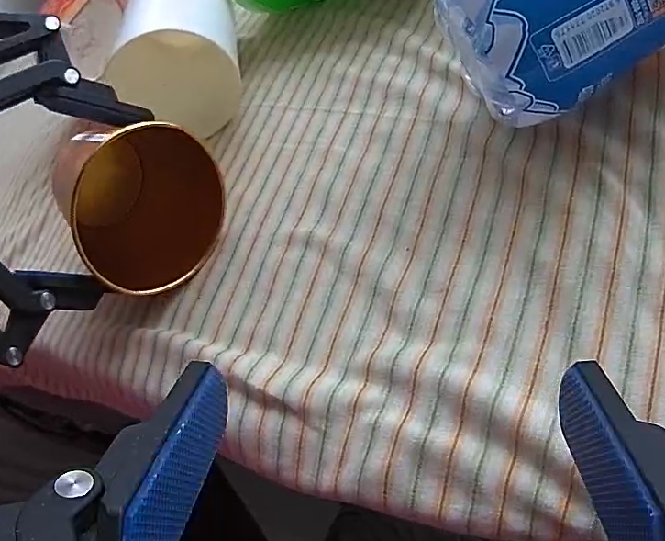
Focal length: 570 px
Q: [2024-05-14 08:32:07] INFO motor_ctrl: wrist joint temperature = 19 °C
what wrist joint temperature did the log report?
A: the log reported a wrist joint temperature of 19 °C.
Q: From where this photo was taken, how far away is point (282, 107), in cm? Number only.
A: 28.2
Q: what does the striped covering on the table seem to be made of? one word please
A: fabric
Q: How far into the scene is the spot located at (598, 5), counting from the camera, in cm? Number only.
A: 15.0
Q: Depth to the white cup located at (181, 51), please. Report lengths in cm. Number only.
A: 25.4
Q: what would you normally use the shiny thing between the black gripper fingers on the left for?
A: holding drinks
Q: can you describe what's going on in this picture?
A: a table is covered with a wrinkled cloth with thin orange and green stripes. on the left, a black gripper is around a shiny copper-colored cup lying on its side, with a pale cylindrical object behind it. a blue plastic-wrapped package with a barcode is at the top right, and two blue-padded gripper fingers reach in from the bottom corners.
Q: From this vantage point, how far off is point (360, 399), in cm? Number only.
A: 18.2
